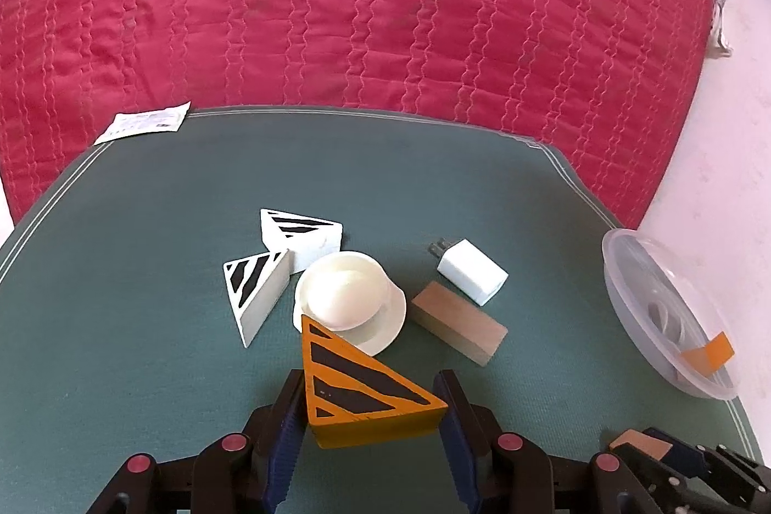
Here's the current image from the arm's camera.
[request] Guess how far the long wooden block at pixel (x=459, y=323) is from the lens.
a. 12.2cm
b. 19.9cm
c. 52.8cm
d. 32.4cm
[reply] b
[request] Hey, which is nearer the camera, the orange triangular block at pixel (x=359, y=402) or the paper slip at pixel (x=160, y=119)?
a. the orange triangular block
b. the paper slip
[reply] a
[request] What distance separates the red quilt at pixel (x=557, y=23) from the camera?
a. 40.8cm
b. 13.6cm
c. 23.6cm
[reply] a
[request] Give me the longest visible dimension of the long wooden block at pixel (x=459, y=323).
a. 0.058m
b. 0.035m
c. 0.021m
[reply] a
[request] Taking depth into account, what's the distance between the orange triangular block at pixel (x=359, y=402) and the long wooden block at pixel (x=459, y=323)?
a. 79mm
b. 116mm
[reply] b
